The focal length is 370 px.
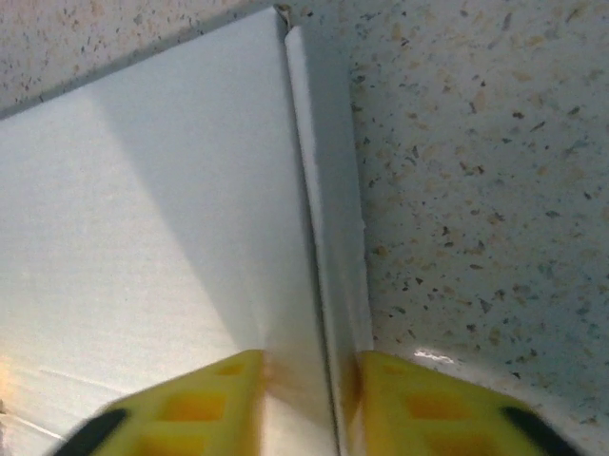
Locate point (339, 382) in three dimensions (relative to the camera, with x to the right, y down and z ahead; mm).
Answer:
(8, 36, 89)

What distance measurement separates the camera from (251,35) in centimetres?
8.1

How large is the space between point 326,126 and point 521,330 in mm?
69

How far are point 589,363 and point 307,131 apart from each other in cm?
8.4

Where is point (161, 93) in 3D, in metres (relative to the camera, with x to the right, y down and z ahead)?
(-0.039, -0.037, 0.100)

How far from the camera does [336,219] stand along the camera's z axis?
8.9cm

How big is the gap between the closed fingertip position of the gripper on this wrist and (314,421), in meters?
0.014

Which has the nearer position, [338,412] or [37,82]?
[338,412]

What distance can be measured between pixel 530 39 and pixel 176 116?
0.282 feet

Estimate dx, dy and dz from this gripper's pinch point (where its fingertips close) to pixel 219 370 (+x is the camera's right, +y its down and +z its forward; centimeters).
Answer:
(-2.0, -0.5, -1.4)

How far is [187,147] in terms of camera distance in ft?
0.322

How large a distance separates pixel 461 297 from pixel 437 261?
11mm

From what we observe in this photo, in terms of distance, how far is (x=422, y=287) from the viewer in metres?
0.101

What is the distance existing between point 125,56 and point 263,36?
9.0 centimetres

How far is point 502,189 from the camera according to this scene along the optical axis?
0.089 m

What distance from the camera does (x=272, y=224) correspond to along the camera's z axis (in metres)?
0.089

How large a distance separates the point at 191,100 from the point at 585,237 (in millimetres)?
98

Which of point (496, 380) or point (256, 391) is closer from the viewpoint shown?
point (256, 391)

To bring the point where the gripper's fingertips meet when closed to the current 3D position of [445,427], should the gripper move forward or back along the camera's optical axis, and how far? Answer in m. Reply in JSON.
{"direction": "back", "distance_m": 0.035}

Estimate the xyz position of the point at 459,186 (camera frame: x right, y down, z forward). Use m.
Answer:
(0.038, -0.011, 0.093)

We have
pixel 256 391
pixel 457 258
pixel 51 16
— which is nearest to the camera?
pixel 256 391

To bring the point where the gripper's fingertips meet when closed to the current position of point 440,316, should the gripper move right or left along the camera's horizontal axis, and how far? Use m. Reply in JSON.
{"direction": "right", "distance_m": 0.035}

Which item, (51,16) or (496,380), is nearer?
(496,380)

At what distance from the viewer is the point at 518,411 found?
6.2cm

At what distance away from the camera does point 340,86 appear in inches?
3.75

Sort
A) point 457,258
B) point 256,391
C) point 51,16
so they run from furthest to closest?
point 51,16 → point 457,258 → point 256,391

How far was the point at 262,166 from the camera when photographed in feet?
0.284
